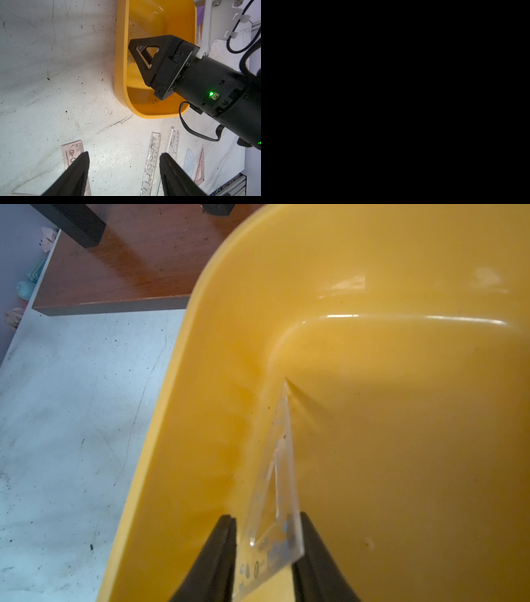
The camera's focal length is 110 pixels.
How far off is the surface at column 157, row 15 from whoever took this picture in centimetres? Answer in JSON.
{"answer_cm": 26}
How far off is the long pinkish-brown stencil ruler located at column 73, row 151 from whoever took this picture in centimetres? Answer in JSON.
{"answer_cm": 18}
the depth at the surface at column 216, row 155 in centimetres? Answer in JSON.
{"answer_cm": 43}
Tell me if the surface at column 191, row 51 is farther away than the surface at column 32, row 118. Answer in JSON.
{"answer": false}
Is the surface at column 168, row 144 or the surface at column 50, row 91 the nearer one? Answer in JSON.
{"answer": "surface at column 50, row 91"}
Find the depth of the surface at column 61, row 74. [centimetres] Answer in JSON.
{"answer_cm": 17}
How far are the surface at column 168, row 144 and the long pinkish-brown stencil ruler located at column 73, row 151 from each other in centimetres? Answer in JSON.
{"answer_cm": 23}
